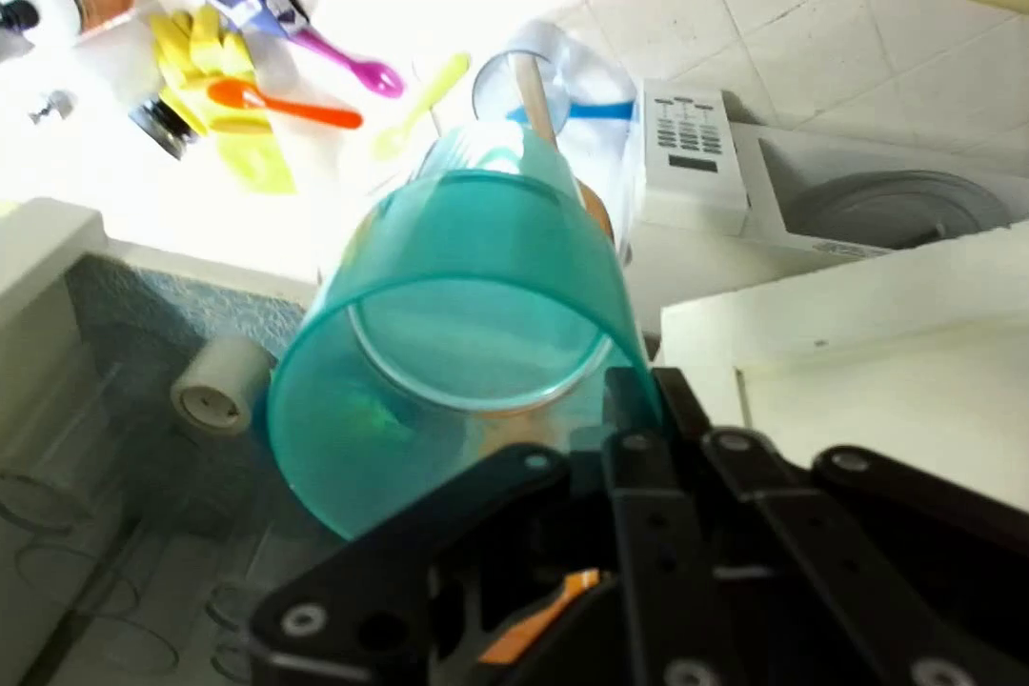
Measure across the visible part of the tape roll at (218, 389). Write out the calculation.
Real span ≈ 7.3 cm
Edge pixels: (200, 429), (241, 337)
Apparent span = √((241 − 200)² + (429 − 337)²) = 101 px
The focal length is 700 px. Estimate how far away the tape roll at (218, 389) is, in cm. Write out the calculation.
Distance = focal length × real span / apparent span = 700 × 7.3 / 101 = 50.6 cm
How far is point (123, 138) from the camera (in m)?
0.83
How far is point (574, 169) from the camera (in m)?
0.78
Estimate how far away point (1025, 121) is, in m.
0.70
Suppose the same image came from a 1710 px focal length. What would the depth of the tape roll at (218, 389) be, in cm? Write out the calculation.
Distance = focal length × real span / apparent span = 1710 × 7.3 / 101 = 123.6 cm
